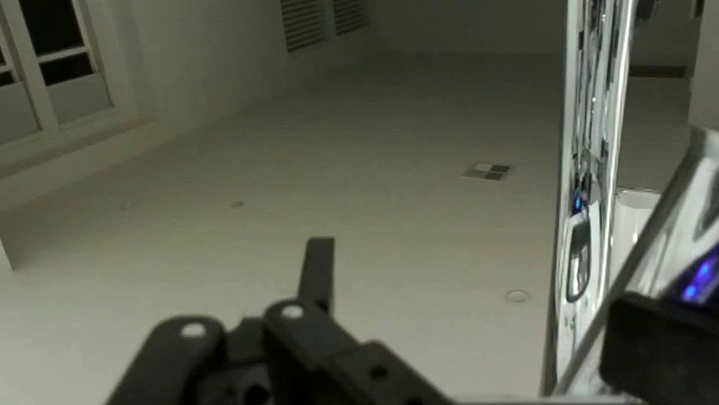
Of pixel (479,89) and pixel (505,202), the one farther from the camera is pixel (479,89).
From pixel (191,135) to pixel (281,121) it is 0.88 m.
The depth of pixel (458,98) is 5.85 m.
